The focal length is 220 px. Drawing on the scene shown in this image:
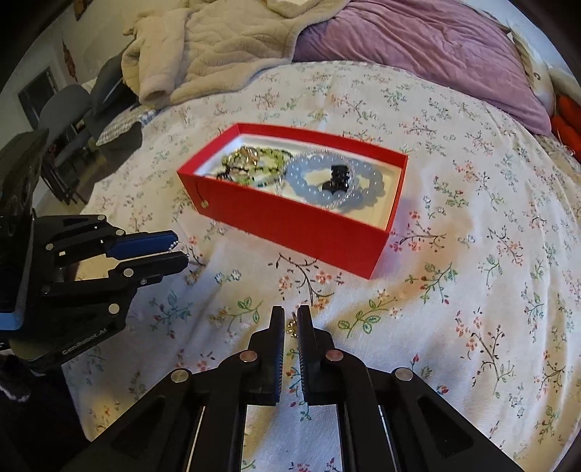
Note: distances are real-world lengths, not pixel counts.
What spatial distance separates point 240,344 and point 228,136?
0.200 metres

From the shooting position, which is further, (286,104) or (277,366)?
(286,104)

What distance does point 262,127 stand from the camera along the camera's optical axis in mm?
201

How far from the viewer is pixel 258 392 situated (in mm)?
67

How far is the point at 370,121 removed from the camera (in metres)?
0.272

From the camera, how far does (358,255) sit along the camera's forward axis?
0.472 feet

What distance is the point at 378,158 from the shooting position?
169 mm

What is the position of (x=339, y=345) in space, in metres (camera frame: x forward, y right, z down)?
(0.139, 0.032, 0.060)

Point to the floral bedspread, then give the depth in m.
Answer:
(472, 290), 0.135 m

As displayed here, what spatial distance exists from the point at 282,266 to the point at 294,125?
8.69 inches

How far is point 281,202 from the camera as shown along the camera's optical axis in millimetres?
139

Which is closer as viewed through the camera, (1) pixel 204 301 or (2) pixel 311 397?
(2) pixel 311 397

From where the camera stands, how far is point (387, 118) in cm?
27.0

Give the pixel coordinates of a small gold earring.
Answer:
(291, 328)

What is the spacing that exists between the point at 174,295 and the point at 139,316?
4.2 cm

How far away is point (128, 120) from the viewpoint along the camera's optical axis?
1.872 feet

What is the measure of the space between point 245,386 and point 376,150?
0.617 feet

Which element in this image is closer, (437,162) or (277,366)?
(277,366)

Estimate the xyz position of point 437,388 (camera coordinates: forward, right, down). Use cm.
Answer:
(10.8, 9.9, 9.1)
